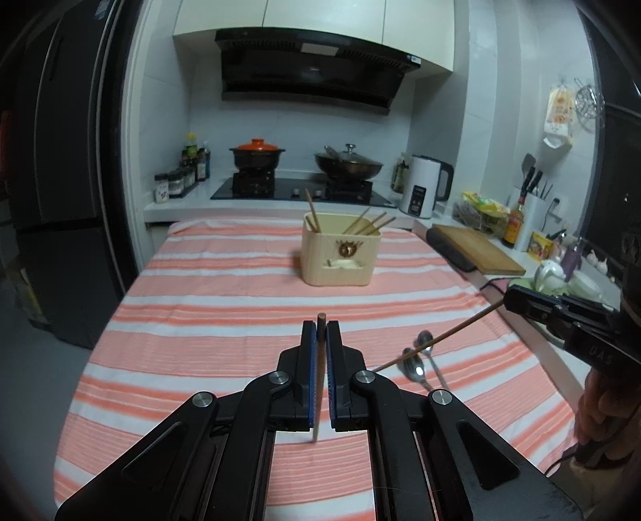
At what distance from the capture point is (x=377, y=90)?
99.5 centimetres

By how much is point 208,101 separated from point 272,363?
132.0 cm

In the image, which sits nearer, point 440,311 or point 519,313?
point 519,313

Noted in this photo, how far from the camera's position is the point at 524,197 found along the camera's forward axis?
0.697 metres

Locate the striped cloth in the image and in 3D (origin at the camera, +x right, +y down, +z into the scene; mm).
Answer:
(208, 321), at (-194, 100, 403)

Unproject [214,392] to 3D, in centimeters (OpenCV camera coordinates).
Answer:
(-14.3, 17.5, 28.8)

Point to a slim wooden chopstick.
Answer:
(321, 321)

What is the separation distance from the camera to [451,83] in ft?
2.671

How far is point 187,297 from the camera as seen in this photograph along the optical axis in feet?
1.462

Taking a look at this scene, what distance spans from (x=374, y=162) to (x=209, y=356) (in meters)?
0.961

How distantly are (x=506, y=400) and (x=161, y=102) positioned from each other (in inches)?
53.06

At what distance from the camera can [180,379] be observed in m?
0.290

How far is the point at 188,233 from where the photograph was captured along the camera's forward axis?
0.697 meters

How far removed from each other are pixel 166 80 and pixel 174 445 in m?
1.150

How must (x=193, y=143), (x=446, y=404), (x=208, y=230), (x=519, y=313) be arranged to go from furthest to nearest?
(x=193, y=143)
(x=208, y=230)
(x=519, y=313)
(x=446, y=404)

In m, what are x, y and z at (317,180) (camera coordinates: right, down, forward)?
(-0.006, -0.457, 1.287)

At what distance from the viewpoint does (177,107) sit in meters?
0.842

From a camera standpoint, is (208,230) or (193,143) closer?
(208,230)

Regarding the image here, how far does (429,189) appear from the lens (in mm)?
855
